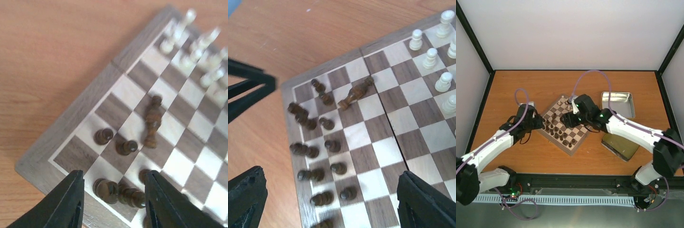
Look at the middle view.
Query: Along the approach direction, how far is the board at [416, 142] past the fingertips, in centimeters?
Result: 10.5 cm
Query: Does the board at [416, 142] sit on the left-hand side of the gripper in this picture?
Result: nope
